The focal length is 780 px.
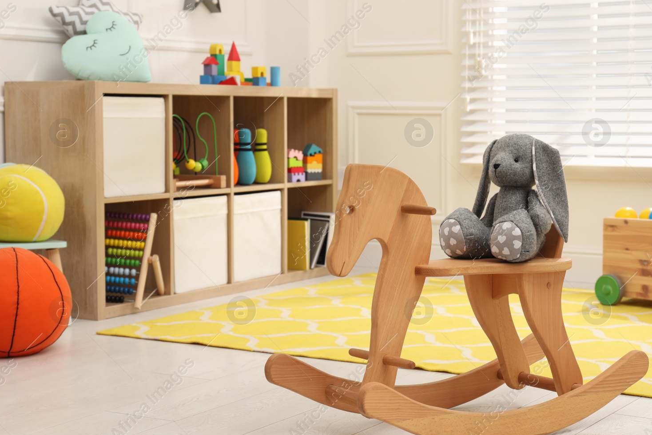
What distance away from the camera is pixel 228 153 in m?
3.37

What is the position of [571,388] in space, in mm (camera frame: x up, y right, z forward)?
(-391, 563, 1785)

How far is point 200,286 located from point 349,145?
4.32ft

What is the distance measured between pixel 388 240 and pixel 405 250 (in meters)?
0.05

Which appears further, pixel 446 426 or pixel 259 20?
pixel 259 20

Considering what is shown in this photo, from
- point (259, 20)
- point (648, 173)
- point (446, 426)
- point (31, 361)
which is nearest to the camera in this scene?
point (446, 426)

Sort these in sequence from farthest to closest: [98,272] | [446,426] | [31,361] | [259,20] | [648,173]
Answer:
1. [259,20]
2. [648,173]
3. [98,272]
4. [31,361]
5. [446,426]

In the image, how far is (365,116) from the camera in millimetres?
4162

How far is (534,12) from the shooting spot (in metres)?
3.69

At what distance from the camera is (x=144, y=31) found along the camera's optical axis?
351 centimetres

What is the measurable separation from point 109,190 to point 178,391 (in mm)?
1100

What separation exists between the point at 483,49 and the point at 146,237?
1899 mm

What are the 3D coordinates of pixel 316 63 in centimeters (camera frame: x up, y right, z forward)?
(82, -5, 418)

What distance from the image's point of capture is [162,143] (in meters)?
3.08

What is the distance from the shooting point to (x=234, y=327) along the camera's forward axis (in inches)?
106

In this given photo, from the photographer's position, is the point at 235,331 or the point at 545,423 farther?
the point at 235,331

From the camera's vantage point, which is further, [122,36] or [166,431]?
[122,36]

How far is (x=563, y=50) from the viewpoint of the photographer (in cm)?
363

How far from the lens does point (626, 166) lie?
138 inches

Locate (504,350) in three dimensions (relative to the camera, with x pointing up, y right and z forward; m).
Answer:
(-0.31, 0.42, 1.82)

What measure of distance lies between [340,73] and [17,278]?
2.37 metres

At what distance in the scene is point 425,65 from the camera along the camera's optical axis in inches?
156

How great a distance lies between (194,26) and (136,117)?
3.29 ft
